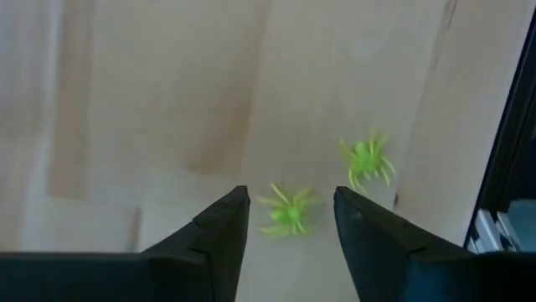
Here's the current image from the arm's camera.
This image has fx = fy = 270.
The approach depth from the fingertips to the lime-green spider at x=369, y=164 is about 0.048 meters.
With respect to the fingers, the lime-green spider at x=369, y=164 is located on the right.
